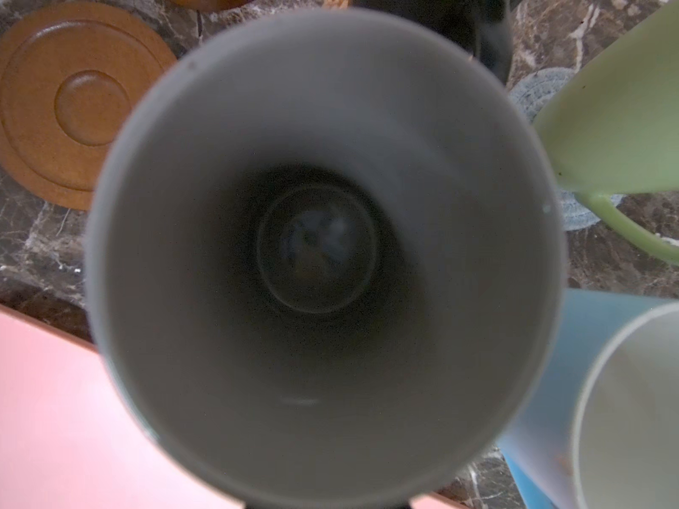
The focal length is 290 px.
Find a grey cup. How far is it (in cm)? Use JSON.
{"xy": [336, 409], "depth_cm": 6.9}
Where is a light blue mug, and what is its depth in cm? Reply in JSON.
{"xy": [622, 435], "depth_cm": 13.0}
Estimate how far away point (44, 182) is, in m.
0.157
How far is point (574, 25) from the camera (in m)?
0.207
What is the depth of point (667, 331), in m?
0.110
